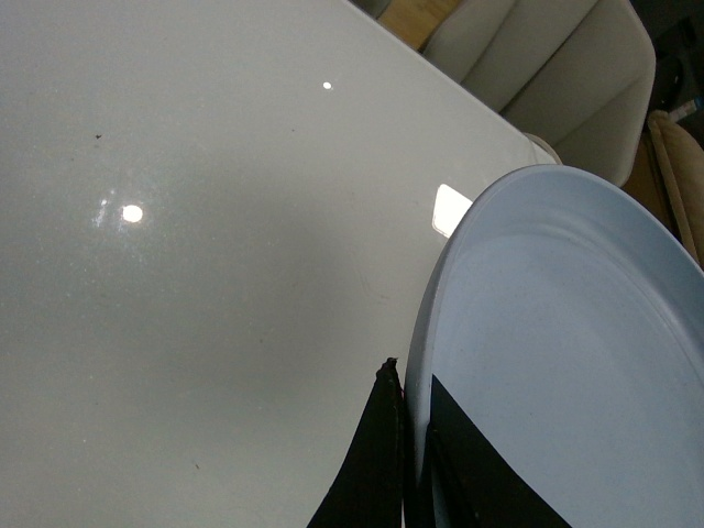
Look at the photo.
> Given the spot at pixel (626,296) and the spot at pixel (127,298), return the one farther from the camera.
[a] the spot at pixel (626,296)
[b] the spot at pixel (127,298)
[b] the spot at pixel (127,298)
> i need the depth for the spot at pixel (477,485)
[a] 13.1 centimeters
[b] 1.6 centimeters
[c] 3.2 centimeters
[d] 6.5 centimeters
[d] 6.5 centimeters
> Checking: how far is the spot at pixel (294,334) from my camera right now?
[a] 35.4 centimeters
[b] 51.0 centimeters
[a] 35.4 centimeters
